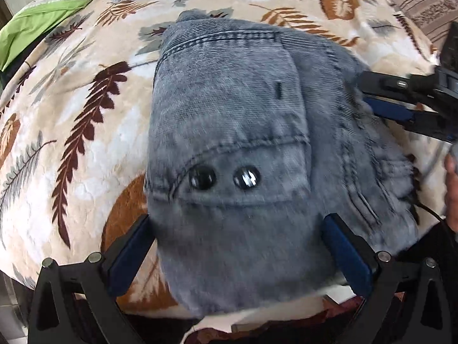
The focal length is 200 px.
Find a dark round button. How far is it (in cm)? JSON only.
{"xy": [247, 178], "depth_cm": 10.8}
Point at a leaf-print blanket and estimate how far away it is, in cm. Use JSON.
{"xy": [79, 126], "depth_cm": 16.5}
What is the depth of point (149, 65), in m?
0.198
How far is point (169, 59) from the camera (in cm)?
12.3
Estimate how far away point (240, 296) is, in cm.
9.5
